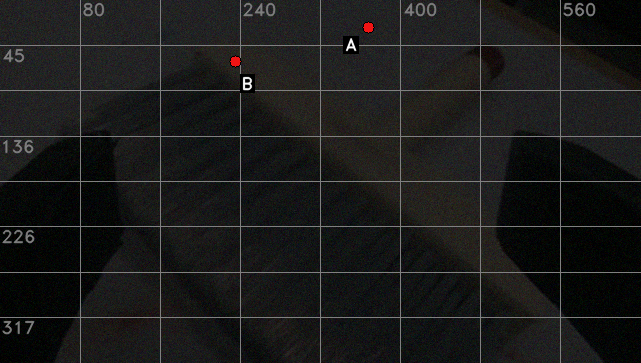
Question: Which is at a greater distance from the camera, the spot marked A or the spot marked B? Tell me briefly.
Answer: The spot marked A lies farther out.

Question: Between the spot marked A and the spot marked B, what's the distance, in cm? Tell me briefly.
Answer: Around 14.2 cm.

